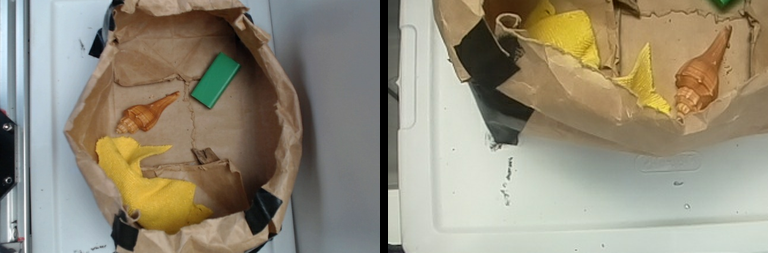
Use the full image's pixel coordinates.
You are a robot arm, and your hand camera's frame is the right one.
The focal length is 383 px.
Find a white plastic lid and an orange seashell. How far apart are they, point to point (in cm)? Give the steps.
White plastic lid: pixel (661, 213), depth ~ 28.2 cm
Orange seashell: pixel (700, 72), depth ~ 26.8 cm
Difference in the image plane ~ 10.4 cm
Depth difference = 28.2 - 26.8 = 1.4 cm
Straight-line distance = sqrt(difference in the image plane**2 + depth difference**2) = sqrt(10.4**2 + 1.4**2) = 10.5 cm
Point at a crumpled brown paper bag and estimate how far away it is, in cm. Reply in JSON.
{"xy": [649, 119], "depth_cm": 15.6}
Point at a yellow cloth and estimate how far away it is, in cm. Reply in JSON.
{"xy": [567, 31], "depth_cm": 27.4}
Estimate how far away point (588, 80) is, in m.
0.163
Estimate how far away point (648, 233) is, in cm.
28.1
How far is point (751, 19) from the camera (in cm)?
29.0
